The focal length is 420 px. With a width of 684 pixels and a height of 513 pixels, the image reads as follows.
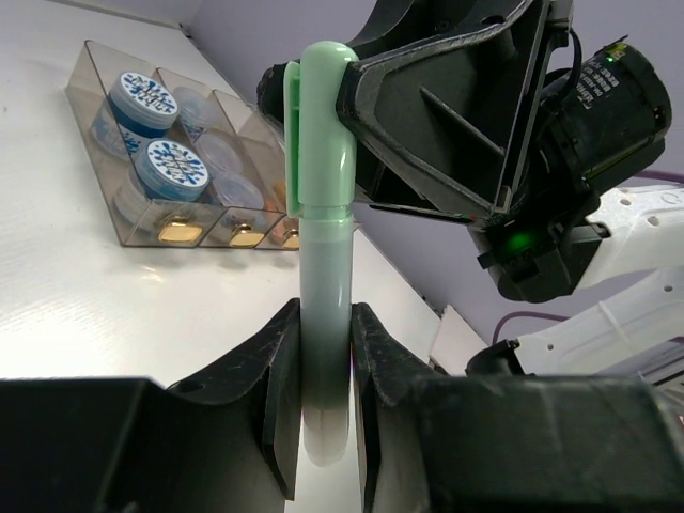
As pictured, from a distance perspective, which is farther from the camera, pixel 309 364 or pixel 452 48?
pixel 452 48

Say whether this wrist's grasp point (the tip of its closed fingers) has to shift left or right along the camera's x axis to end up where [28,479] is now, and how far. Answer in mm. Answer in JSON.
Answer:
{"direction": "left", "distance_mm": 17}

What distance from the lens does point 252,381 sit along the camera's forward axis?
0.256 ft

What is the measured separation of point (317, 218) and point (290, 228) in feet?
1.289

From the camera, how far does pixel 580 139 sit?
0.225 meters

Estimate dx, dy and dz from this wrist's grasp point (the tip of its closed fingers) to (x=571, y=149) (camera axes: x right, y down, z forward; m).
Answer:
(0.130, -0.079, 0.078)

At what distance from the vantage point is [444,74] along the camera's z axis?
131mm

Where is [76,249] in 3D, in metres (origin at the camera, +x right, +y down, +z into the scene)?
(-0.221, -0.011, 0.340)

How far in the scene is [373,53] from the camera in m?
0.161

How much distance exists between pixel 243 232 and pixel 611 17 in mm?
563

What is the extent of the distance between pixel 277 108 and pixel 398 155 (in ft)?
0.116

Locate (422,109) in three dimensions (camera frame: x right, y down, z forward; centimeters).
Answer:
(2.3, -4.6, 12.4)

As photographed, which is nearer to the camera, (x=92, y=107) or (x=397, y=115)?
(x=397, y=115)

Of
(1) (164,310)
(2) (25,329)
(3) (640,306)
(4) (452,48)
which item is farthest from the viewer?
(3) (640,306)

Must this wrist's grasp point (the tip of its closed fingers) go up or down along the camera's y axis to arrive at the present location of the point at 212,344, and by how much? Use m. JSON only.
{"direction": "down", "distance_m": 0.057}

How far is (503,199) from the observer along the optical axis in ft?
0.537

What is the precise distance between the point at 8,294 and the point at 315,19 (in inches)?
24.51

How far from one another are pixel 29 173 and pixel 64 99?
5.05 inches

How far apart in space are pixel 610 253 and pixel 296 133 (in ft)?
0.904

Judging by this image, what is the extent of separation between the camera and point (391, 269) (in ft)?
2.370

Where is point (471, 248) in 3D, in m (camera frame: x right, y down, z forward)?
(0.224, -0.026, 0.738)

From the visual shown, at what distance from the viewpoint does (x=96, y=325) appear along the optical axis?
0.314m

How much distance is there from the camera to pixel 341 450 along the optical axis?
0.055 metres

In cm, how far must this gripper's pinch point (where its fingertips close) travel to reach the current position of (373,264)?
54.1

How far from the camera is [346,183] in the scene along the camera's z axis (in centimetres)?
10.9

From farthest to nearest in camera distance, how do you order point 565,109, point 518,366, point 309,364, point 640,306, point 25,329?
point 518,366 > point 640,306 > point 25,329 > point 565,109 > point 309,364
